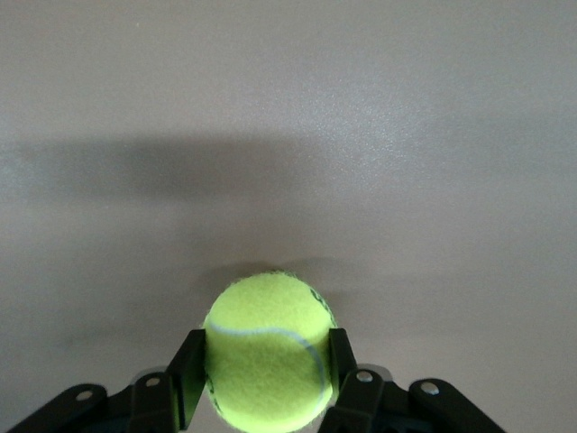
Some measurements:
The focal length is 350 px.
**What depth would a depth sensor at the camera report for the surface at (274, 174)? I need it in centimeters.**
17.5 cm

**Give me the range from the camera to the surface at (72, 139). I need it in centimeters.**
16.7 cm

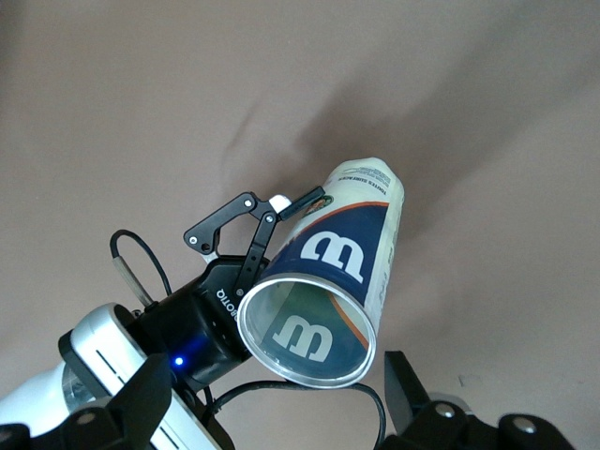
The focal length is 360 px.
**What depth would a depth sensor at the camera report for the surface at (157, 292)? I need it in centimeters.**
53.8 cm

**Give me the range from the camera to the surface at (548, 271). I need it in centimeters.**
34.4 cm

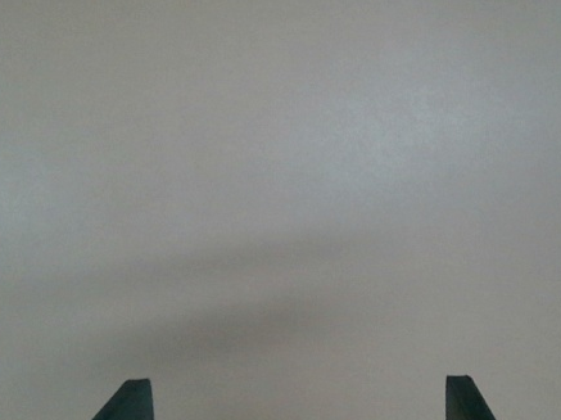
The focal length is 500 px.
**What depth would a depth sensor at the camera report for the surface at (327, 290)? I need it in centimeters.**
62.9 cm

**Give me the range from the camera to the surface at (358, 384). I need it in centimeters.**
63.2 cm

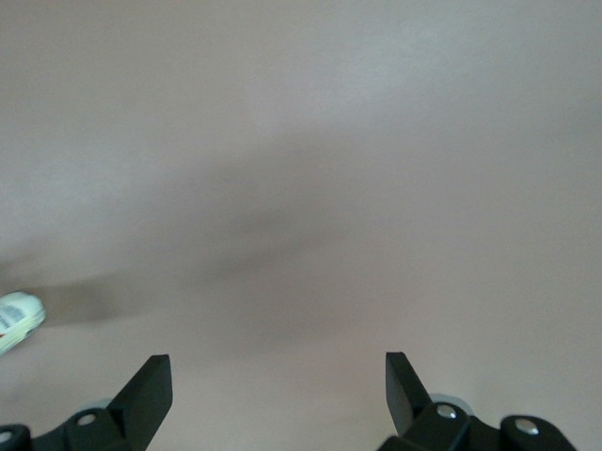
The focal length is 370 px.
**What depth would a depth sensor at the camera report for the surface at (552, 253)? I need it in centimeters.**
51.1 cm

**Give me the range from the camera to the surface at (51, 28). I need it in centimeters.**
47.4 cm

